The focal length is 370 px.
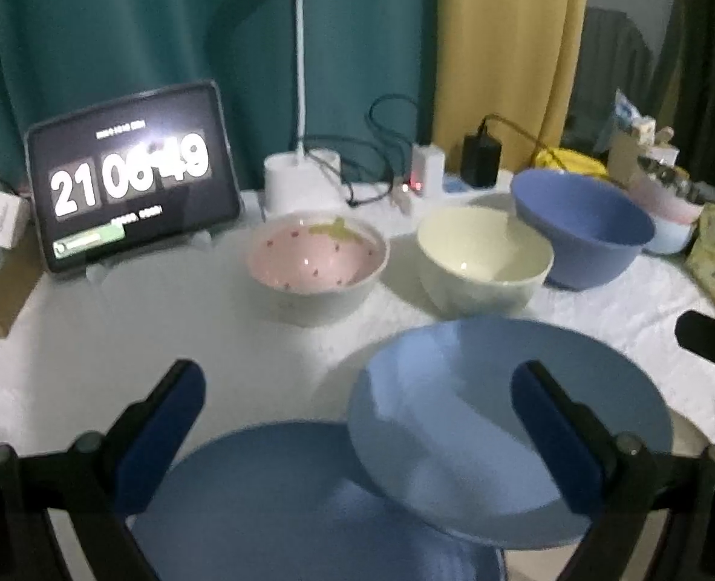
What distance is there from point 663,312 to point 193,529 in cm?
46.5

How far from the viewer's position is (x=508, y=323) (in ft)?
0.883

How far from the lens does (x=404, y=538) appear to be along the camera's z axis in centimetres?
17.0

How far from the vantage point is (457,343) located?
0.258m

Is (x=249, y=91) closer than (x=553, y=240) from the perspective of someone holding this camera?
No

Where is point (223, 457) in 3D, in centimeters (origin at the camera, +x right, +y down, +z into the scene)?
(-7.9, 10.1, 19.5)

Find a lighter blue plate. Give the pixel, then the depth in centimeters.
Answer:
(453, 413), 22.5 centimeters

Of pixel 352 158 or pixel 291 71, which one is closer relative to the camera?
pixel 291 71

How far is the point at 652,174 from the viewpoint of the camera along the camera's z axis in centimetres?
36.9

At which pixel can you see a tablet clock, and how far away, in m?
[133, 185], 0.345 m

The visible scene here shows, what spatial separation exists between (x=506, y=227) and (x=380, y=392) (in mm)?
210

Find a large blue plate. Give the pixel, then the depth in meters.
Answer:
(308, 548), 0.167 meters

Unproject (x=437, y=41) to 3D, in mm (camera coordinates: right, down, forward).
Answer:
(105, -320, 394)

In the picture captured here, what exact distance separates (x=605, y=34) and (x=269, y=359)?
4.200ft

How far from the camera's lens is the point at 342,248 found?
350 mm

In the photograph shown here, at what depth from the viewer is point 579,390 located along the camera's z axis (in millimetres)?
221

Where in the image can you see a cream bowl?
(483, 263)

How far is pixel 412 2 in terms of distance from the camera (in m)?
0.358

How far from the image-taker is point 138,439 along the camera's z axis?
0.070m

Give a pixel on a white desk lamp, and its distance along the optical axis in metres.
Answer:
[303,172], 0.404 metres

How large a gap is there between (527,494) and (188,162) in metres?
0.434

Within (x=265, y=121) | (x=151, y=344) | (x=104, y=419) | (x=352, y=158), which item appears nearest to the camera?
(x=104, y=419)

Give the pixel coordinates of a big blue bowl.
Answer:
[580,233]
